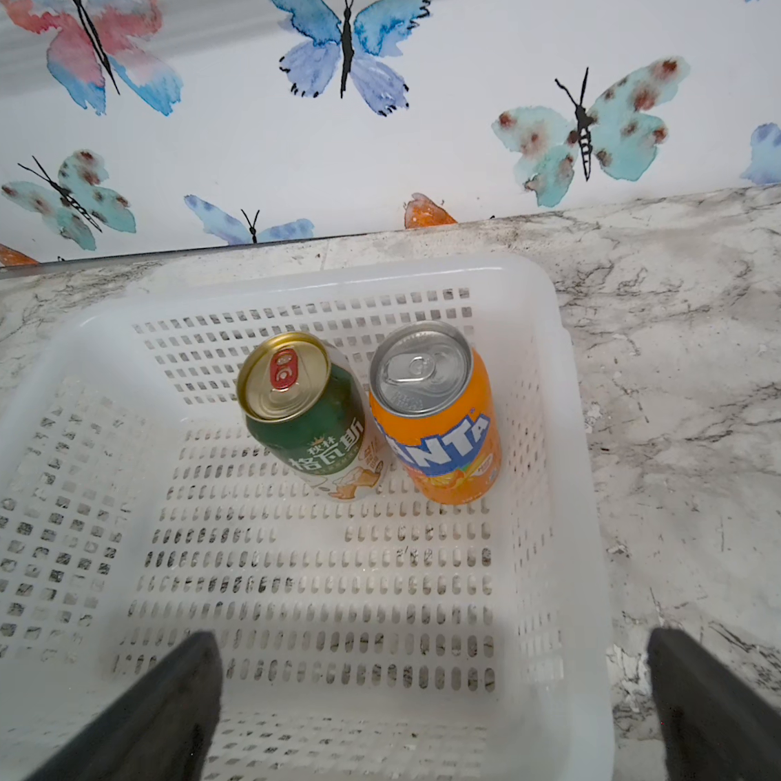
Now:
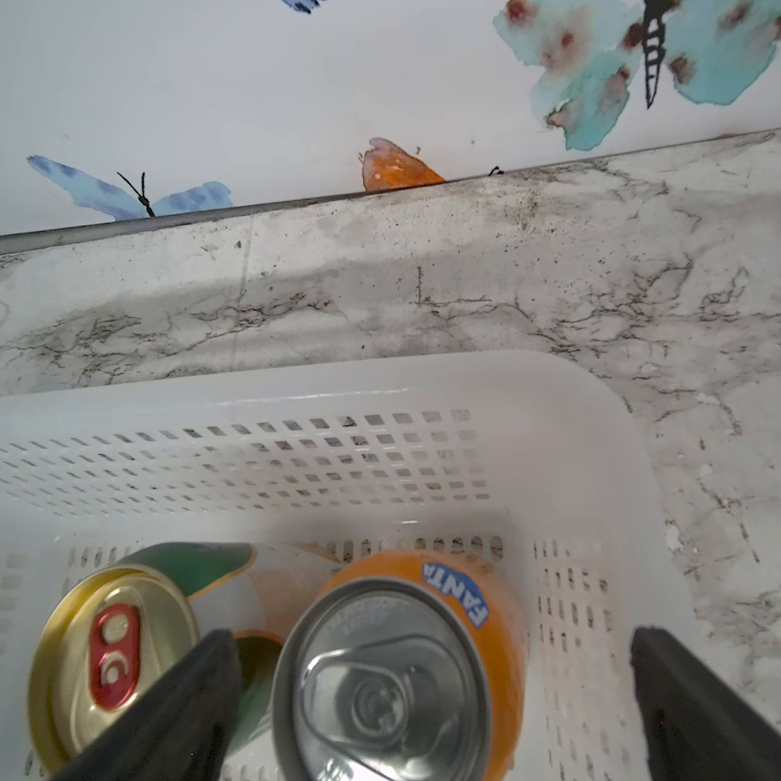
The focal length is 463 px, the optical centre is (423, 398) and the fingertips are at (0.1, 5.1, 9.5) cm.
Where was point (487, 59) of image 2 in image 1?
[485, 148]
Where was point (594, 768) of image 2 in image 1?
[529, 466]
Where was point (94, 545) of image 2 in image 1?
[205, 428]
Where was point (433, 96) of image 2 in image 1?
[453, 168]
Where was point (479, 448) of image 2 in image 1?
[474, 324]
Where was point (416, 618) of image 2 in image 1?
[439, 336]
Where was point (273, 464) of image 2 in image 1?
[351, 341]
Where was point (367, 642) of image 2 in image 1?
[415, 347]
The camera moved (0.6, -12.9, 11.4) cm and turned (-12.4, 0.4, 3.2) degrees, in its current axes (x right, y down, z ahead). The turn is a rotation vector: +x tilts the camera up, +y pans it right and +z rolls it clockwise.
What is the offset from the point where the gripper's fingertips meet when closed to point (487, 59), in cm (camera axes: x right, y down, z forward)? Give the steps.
Match in image 1: (485, 148)
Lens distortion: small, but non-square pixels can throw off triangulation
Estimated depth ≈ 24.0 cm
Right of the camera ≈ 3.3 cm
Down from the camera ≈ -16.4 cm
From the fingertips = (right, down, depth) - fingertips = (3.3, -16.4, 24.0) - (0.1, 5.1, 9.5) = (3.2, -21.5, 14.5) cm
Would closing now pinch that exact spot? no
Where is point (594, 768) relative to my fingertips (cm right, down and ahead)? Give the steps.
Match in image 1: (529, 466)
Lens distortion: small
Without the rotation = (529, 466) rotated by (12.4, -0.4, -3.2) degrees = (526, 359)
Parallax in y = 359 - 768 = -409 px
Pixels from centre = 359 - 398 = -39 px
Depth = (focal length · move down - pixels from centre · move ahead) / parallax = (463 · (-12.9) - (-39) · 11.4) / (-409) = (-5972.7 - (-444.6)) / (-409) = -5528.1 / (-409) = 13.5 cm
Right of the camera ≈ 5.0 cm
Down from the camera ≈ 10.1 cm
From the fingertips = (right, down, depth) - fingertips = (5.0, 10.1, 13.5) - (0.1, 5.1, 9.5) = (4.9, 5.0, 4.0) cm
Would closing now pinch that exact spot? no
